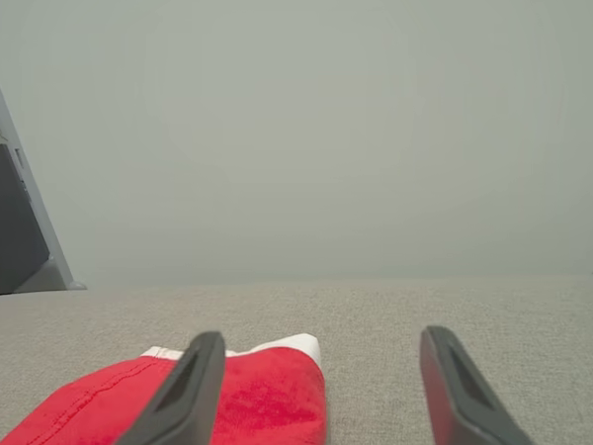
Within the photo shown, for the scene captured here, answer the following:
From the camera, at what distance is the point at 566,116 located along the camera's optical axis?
0.659m

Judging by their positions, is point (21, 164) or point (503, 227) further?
point (21, 164)

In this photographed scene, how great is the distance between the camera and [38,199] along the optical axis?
94.0 cm

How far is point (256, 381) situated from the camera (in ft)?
0.851

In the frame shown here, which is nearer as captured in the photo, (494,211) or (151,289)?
(151,289)

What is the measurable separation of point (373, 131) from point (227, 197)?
0.863 feet

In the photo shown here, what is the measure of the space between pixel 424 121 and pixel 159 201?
1.513 ft

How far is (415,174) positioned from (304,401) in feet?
1.764

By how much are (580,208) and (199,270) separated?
2.070 feet

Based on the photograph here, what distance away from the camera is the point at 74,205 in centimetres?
92.7

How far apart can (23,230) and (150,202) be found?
1.283m

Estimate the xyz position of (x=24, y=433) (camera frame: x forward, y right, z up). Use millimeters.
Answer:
(240, -141, -108)

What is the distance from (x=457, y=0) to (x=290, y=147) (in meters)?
0.296

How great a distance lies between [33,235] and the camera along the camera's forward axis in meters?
1.926

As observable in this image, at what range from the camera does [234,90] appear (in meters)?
0.773

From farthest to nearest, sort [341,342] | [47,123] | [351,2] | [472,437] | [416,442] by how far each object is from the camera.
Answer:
[47,123] > [351,2] > [341,342] > [416,442] > [472,437]

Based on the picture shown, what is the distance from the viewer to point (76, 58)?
0.828 meters

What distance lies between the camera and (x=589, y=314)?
13.97 inches

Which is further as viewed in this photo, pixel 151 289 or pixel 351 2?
pixel 351 2

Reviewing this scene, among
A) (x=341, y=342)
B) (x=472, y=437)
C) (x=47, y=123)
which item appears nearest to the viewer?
(x=472, y=437)

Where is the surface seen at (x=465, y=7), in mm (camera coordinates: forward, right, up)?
(656, 215, 270)

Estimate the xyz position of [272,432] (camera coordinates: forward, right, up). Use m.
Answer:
(0.239, -0.013, -0.109)

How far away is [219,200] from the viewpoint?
2.760 ft
